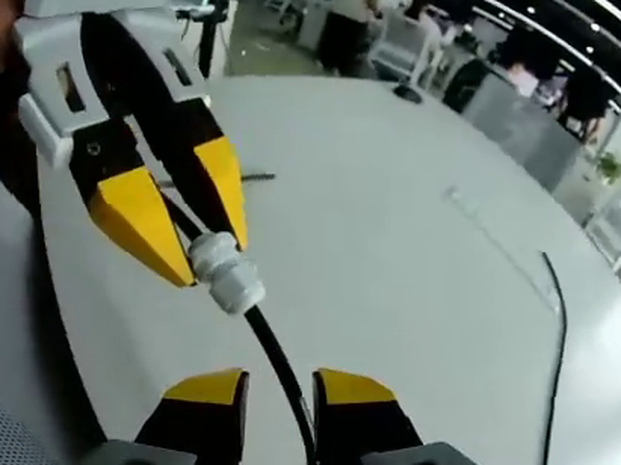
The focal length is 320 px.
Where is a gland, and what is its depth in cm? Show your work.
Location: (224, 274)
Opposite edges: (199, 237), (251, 307)
Size in the image = sqrt((251 - 199)**2 + (307 - 237)**2) = 87 px
True size ~ 3.0 cm
Distance from the camera = focal length * true size / size in the image = 320 * 3.0 / 87 = 11.0 cm
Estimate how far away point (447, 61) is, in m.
3.590
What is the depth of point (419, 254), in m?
0.371
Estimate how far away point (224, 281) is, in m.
0.103
